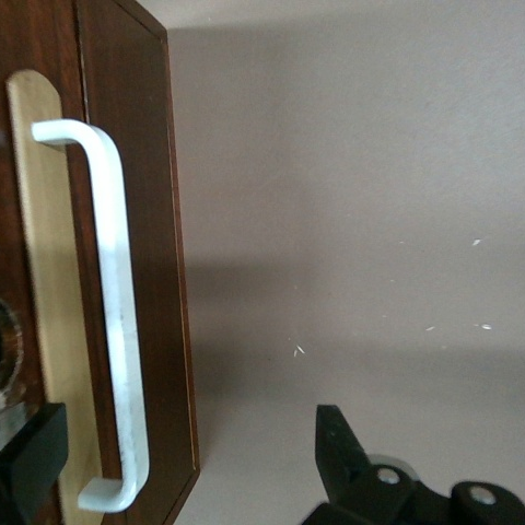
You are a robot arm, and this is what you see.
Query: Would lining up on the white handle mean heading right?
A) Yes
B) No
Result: B
